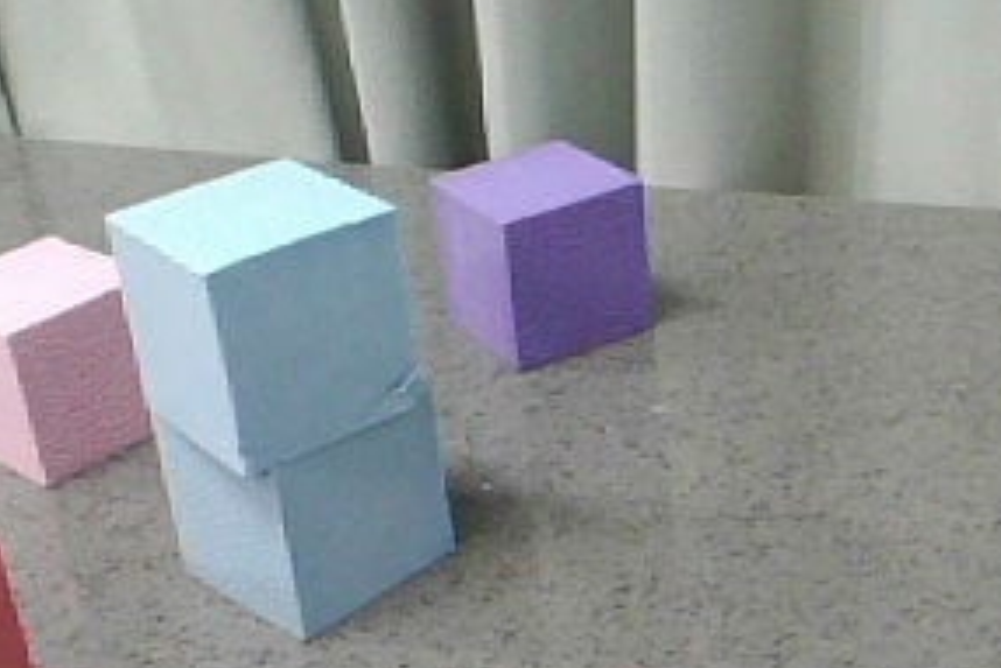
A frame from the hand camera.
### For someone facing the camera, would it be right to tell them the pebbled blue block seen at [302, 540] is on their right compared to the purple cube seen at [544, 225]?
yes

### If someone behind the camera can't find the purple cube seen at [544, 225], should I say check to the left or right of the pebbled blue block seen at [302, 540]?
right

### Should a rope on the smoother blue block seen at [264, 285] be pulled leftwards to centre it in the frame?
no

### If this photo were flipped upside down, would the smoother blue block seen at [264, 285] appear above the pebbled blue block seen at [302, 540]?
no

